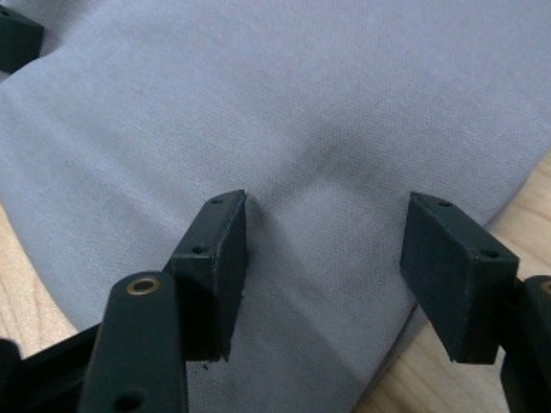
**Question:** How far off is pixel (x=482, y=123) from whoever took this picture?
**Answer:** around 11 cm

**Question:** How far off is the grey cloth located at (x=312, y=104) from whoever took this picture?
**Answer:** around 12 cm

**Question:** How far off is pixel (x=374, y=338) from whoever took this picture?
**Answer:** around 9 cm

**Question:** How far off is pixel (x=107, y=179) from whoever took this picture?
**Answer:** around 12 cm

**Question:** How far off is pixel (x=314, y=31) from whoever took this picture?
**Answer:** around 13 cm

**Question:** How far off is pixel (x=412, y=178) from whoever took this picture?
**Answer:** around 10 cm

